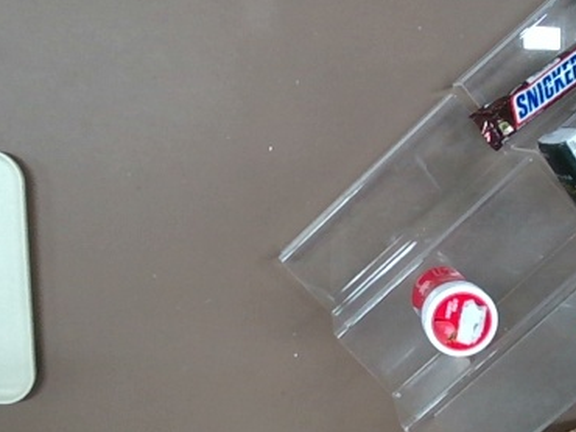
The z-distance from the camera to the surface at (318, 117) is 23.3 inches.
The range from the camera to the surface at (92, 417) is 25.6 inches.
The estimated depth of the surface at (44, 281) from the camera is 25.0 inches.
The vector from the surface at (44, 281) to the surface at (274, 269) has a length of 9.1 inches.
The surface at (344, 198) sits 23.4 inches from the camera.
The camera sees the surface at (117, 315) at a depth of 24.9 inches.
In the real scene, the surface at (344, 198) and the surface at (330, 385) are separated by 7.5 inches, point to point.
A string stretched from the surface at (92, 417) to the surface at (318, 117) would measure 15.1 inches.
